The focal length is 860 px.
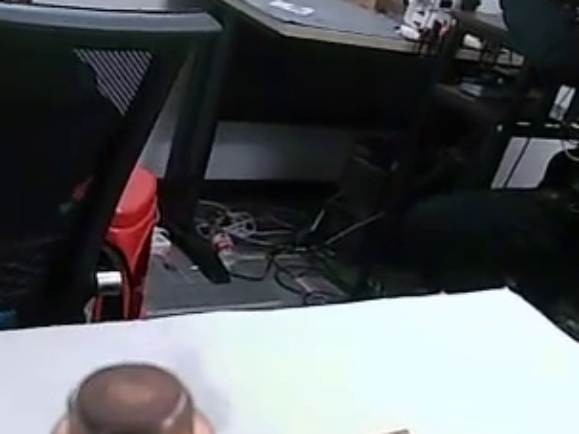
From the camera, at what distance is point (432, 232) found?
234.8cm

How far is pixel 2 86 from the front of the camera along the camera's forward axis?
67.7 centimetres

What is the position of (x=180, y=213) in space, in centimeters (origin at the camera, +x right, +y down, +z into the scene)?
(-38.1, -1.5, 301.3)

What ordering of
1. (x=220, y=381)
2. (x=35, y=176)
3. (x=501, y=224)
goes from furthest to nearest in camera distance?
(x=501, y=224) > (x=35, y=176) > (x=220, y=381)

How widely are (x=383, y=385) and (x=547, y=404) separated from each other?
0.464ft

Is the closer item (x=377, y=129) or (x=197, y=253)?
(x=197, y=253)

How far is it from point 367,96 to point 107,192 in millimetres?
2556

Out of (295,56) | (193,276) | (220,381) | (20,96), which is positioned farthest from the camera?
(295,56)

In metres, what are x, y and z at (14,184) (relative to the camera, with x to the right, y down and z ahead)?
(-0.258, -0.032, 0.791)

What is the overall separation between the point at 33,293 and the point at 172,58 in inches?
13.84

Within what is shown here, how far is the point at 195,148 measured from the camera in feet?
10.067

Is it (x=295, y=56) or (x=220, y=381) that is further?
(x=295, y=56)

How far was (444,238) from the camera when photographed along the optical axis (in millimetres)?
2319

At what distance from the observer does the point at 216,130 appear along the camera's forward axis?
3.209m

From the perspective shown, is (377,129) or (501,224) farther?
(377,129)

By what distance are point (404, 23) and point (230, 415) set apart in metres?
2.556

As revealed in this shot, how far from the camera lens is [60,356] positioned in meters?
0.559

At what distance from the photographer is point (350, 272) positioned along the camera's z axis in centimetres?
294.1

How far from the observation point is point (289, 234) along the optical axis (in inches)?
122.19

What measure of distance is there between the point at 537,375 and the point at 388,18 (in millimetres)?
2485

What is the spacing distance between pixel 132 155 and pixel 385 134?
8.689ft

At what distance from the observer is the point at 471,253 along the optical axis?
2.267 metres

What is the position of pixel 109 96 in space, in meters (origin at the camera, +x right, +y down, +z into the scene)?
(-0.164, -0.111, 0.787)
